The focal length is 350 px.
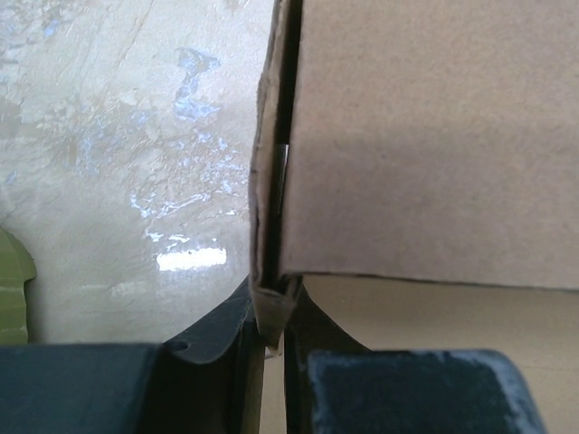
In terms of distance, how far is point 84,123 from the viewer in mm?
250

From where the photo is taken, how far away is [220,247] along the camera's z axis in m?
0.24

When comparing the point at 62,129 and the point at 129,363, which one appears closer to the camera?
the point at 129,363

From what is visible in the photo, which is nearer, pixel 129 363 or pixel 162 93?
pixel 129 363

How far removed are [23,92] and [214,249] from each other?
0.596 feet

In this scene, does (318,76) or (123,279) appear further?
(123,279)

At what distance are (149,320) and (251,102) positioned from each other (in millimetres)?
166

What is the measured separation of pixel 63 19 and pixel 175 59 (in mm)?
91

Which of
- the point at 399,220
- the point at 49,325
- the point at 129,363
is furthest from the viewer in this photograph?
the point at 49,325

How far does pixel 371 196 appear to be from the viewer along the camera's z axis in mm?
68

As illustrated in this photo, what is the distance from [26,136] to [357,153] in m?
0.27

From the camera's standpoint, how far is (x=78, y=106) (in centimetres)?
25.2

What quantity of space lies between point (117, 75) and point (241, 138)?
4.10 inches

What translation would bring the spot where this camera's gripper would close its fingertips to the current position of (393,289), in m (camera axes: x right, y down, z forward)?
(0.074, 0.022, 0.088)

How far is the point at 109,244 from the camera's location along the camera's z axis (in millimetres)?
236

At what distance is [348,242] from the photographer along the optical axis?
0.221ft

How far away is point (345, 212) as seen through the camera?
6.8cm

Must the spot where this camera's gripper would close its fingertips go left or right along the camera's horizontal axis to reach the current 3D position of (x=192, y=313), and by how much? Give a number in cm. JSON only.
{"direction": "left", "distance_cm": 6.0}

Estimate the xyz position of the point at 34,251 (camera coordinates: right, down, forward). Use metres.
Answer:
(-0.175, 0.021, 0.234)

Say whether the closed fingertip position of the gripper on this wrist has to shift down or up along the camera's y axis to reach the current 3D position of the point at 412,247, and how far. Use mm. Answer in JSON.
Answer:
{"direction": "up", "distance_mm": 19}

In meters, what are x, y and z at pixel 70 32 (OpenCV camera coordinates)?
(-0.169, -0.141, 0.261)

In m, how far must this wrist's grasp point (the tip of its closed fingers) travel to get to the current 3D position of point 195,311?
0.11

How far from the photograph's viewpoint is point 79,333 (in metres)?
0.23

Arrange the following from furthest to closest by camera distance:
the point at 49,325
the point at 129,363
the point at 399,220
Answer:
the point at 49,325
the point at 399,220
the point at 129,363

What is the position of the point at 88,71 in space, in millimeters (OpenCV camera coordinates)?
(-152, -109, 256)

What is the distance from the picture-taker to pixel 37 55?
0.26 metres

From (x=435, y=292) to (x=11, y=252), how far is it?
26.7 cm
